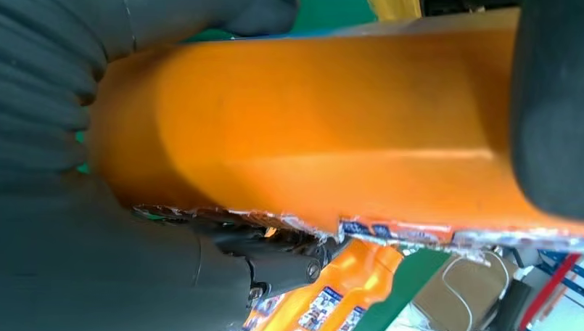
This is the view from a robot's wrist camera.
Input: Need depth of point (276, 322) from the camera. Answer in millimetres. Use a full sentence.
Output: Point (276, 322) lies at roughly 308mm from the camera.
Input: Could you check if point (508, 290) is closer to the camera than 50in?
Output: yes
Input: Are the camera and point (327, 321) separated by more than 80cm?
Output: no
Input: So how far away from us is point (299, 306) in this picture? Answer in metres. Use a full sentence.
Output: Point (299, 306) sits 0.318m from the camera.
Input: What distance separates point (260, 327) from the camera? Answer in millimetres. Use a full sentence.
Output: Point (260, 327) is at a depth of 299mm.
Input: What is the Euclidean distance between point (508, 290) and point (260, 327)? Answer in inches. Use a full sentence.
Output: In the real scene, point (508, 290) and point (260, 327) are separated by 24.3in, point to point.
